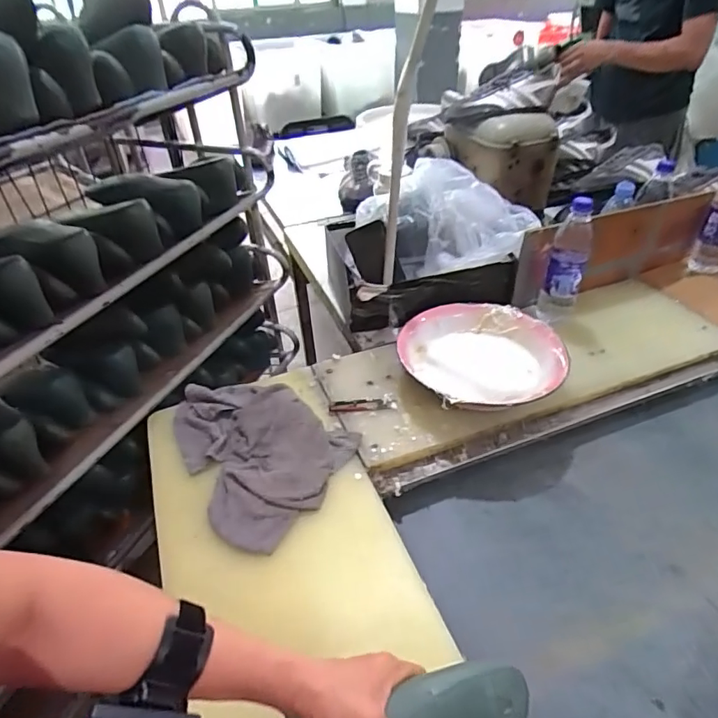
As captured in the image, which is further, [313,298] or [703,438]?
[313,298]

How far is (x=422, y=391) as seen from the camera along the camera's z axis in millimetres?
754

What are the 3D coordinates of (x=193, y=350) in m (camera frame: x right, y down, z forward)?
(-0.311, -0.016, 0.940)

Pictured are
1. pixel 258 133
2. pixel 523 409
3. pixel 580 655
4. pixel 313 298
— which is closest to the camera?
pixel 580 655

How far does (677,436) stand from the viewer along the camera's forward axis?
0.757 meters

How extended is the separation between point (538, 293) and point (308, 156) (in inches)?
49.87

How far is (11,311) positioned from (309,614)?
1.737 ft

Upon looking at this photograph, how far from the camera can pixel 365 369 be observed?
816 mm

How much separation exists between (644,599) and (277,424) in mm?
496

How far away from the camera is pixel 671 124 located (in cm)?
136.5

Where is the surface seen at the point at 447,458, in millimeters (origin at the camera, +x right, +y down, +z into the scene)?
(125, 140, 703)

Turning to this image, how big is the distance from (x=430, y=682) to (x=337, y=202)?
4.307 ft

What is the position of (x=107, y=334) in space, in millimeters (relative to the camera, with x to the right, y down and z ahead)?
(-412, -41, 820)

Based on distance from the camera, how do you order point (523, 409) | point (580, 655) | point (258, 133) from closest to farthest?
1. point (580, 655)
2. point (523, 409)
3. point (258, 133)

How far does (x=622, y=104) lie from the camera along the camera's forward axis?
1.397 meters

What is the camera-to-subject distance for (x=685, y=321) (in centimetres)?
86.1

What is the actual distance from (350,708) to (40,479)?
0.570 metres

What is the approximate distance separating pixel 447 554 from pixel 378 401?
23.7cm

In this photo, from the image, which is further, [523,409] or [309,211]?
[309,211]

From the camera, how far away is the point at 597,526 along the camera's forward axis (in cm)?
64.9

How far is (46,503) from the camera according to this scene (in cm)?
67.2

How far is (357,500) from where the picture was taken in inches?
24.79

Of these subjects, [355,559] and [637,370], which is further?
[637,370]
